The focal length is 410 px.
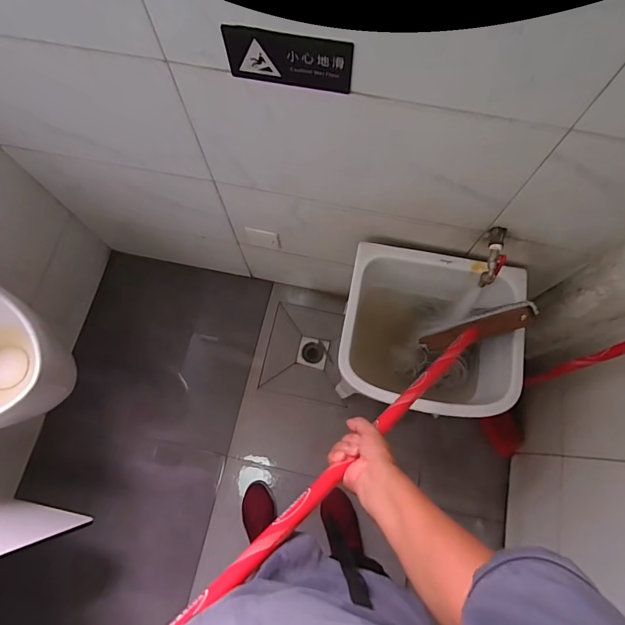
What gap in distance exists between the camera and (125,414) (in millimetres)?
1258

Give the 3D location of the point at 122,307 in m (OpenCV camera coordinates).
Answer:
(-0.628, -0.016, 1.345)

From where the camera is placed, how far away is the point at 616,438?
811 millimetres

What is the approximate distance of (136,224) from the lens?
1.233 metres

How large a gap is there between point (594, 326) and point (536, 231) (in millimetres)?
243

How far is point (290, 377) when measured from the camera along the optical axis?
1301 millimetres

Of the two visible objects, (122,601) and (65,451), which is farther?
(65,451)

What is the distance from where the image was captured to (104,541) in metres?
1.116

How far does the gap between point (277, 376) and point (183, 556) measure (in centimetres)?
55.4

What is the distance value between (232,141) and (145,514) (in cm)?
103.5

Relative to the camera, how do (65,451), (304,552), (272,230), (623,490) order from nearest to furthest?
(304,552) < (623,490) < (272,230) < (65,451)

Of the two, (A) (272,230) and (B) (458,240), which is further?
(A) (272,230)

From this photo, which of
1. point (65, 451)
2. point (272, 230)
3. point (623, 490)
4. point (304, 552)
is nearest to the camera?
point (304, 552)

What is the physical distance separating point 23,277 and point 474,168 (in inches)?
43.72

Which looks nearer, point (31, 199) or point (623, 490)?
point (623, 490)

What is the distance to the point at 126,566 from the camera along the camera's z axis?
1.091m

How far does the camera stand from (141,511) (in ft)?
3.813

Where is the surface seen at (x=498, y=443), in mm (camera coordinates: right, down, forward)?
(551, 387, 1203)

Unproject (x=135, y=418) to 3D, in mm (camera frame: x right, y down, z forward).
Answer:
(-548, 329, 1259)

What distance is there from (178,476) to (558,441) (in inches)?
40.60

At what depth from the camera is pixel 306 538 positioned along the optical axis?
50.5cm

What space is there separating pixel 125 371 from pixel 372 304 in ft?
2.702

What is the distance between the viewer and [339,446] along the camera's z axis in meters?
0.596
